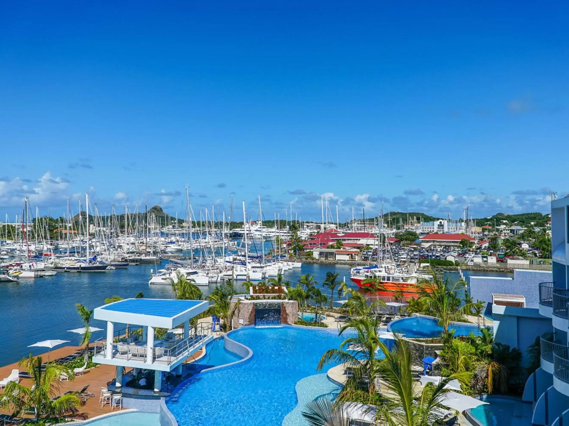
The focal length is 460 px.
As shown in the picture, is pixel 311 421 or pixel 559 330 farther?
pixel 559 330

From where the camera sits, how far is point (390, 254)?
2795 inches

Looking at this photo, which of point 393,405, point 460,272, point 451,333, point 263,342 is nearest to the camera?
point 393,405

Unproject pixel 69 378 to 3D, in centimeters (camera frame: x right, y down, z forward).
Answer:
(-829, 640, 1789)

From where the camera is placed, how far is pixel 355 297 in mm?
27774

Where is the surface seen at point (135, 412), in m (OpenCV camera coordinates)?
(-5.45, 7.31, 16.90)

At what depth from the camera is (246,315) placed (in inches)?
1129

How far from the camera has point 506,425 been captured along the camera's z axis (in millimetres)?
14754

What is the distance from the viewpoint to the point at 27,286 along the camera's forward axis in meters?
58.3

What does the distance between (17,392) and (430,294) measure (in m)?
22.3

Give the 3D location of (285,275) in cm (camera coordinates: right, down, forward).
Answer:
(18, 971, 7108)

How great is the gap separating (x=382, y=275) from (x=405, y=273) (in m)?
4.39

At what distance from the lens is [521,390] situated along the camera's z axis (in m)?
17.5

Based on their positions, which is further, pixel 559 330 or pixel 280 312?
pixel 280 312

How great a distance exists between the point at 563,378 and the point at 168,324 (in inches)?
496

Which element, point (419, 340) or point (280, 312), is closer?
point (419, 340)

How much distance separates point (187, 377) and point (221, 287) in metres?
16.8

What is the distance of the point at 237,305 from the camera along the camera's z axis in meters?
28.5

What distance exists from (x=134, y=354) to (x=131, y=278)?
170 feet

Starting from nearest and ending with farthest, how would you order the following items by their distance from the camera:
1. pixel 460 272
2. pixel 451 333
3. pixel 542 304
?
pixel 542 304, pixel 451 333, pixel 460 272

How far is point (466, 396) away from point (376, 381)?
479cm

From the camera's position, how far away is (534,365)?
16.8 m

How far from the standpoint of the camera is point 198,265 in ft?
226
